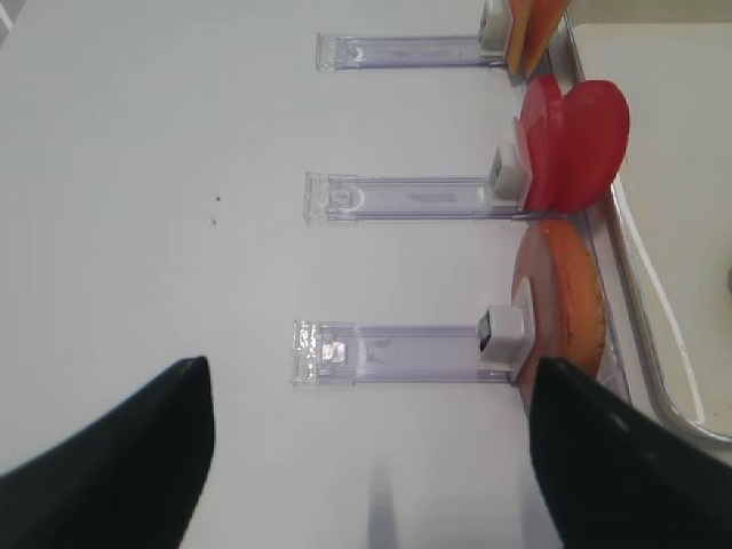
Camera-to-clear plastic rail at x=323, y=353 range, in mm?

That's 330 mm.

